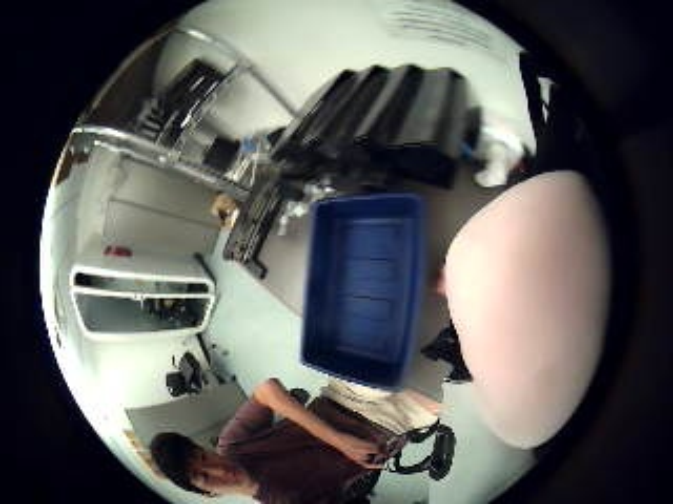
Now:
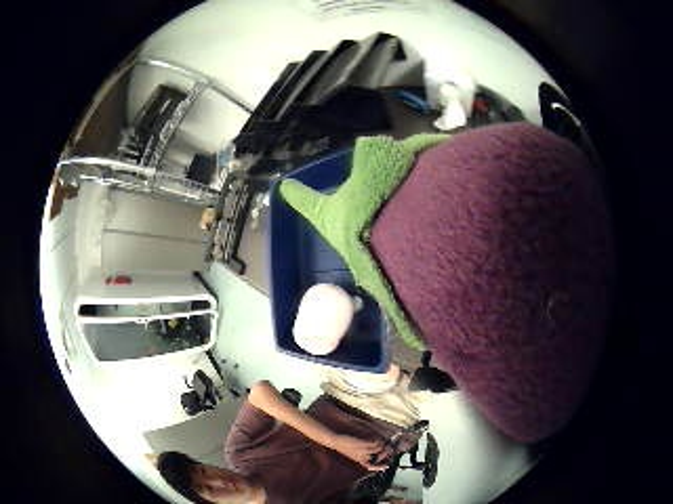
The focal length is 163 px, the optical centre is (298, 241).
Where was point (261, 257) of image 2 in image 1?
[287, 266]
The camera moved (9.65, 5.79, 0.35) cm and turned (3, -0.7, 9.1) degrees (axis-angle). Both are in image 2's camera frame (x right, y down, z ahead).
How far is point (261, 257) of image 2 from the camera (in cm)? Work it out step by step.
In image 1: (287, 266)
Lens distortion: small
Corrected for the turn = (287, 266) rotated by (-3, 0.7, -9.1) degrees = (294, 276)
Disparity in x = 294 - 261 = 33 px
Pixels from centre = 294 - 298 = -4 px
Depth = (focal length * move right - pixels from centre * move ahead) / disparity = (163 * 9.65 - (-4) * 0.35) / 33 = (1572.95 - (-1.4)) / 33 = 1574.35 / 33 = 47.7 cm
